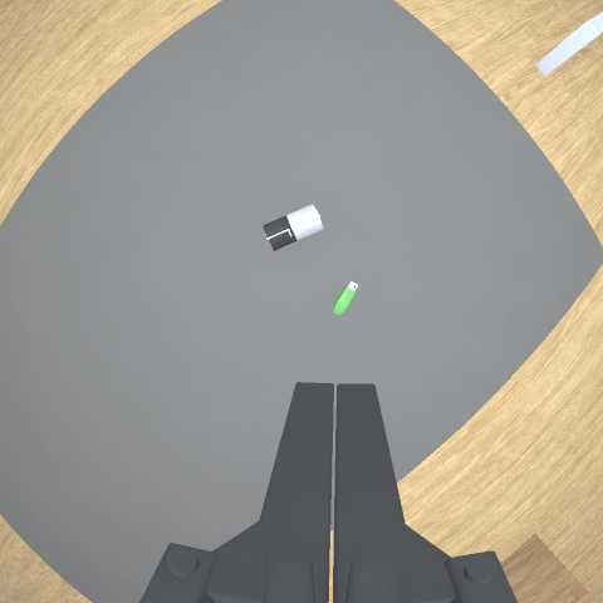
Give the end-effector-frame move to the battery, all three parts. Answer in mm.
The fingertips need to go 41 mm left, 3 mm up and 231 mm forward.
Point (x=70, y=396): still ahead of the fingertips after they advance 77 mm in the direction they face?
Yes.
Work out how much the end effector should move sideways and vertically to point at point (x=212, y=67). Answer in mm.
140 mm left and 179 mm up in the gripper's frame.
Determine the left-right offset of the plug from the fingertips. Answer in mm.
Around 5 mm right.
Is the gripper more to the left than point (x=70, y=396) is?
No.
Tell me the up/down offset of point (x=70, y=396) relative to the end effector's line of sight in the wrist image. Answer in mm.
That's 167 mm down, gripper frame.
How far are the tips of the gripper jaws from point (x=170, y=483) in mm?
363 mm away.
tcp to the plug along the approach axis, how far
Answer in mm.
Something like 232 mm.
